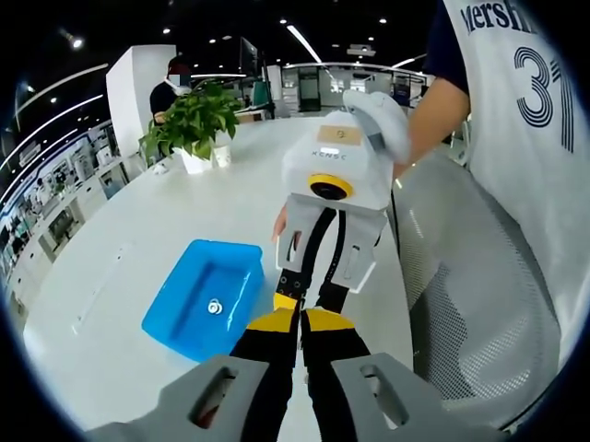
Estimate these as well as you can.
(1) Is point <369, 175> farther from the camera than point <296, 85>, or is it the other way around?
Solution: Point <296, 85>
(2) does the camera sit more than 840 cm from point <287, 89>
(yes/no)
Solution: No
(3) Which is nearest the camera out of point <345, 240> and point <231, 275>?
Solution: Point <345, 240>
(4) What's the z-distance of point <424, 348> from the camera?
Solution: 16.8 cm
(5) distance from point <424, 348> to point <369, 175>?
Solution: 22.9 cm
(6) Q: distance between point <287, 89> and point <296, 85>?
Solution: 32.3 cm
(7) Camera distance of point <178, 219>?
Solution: 42.2 cm
